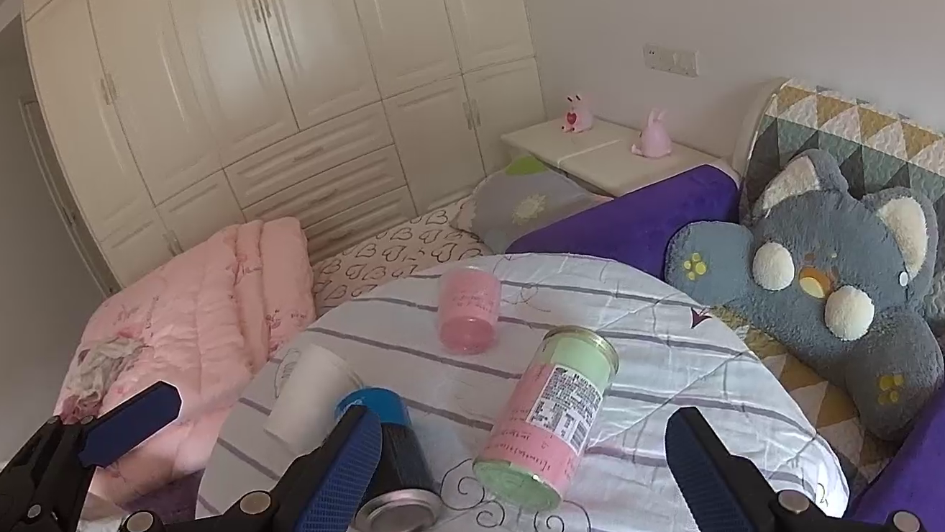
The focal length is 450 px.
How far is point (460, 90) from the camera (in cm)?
195.0
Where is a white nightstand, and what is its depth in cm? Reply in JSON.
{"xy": [595, 156], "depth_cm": 145.0}
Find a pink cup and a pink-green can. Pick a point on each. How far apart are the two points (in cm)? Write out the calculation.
Pink cup: pixel (471, 293), depth: about 43.7 cm
Pink-green can: pixel (527, 465), depth: about 26.6 cm
Difference in the image plane: about 12.2 cm
Depth difference = 43.7 - 26.6 = 17.1 cm
Distance = sqrt(difference in the image plane^2 + depth difference^2) = sqrt(12.2^2 + 17.1^2) = 21.0 cm
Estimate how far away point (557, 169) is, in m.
1.494
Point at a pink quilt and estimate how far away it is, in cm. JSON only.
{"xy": [207, 315], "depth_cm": 95.3}
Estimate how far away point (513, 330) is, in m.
0.461
